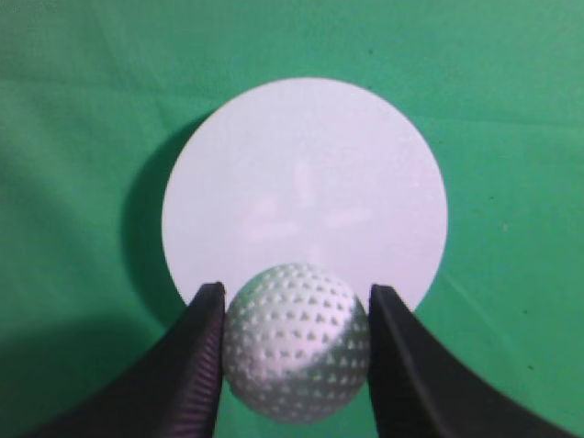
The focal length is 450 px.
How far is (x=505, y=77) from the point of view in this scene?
0.639 feet

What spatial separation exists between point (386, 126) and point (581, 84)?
0.284 feet

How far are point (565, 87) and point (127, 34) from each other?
0.191m

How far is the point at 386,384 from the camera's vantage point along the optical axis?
0.317 ft

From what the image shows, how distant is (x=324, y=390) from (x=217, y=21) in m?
0.161

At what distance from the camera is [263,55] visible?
195 millimetres

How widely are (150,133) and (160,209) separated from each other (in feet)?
0.111

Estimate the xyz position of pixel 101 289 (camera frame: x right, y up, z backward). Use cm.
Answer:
(-8.4, -3.1, -20.2)

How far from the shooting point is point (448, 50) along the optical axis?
19.5 cm

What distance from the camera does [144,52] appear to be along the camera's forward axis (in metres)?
0.196

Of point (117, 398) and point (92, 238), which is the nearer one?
point (117, 398)

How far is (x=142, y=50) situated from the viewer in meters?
0.196

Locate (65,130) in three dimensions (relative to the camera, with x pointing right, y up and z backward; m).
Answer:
(-0.099, 0.039, -0.198)

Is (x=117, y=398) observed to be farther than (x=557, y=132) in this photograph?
No

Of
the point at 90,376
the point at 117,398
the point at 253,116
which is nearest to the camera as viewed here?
the point at 117,398

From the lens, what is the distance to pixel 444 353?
0.088 meters

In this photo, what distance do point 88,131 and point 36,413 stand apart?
127mm

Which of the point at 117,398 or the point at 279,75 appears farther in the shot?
the point at 279,75

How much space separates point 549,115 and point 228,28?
144 mm

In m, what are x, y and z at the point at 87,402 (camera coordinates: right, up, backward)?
(-0.030, -0.027, -0.069)

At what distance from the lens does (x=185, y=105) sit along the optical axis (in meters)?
0.197

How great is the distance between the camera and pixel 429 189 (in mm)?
195

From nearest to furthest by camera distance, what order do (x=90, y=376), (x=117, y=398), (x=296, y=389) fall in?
(x=117, y=398) < (x=296, y=389) < (x=90, y=376)
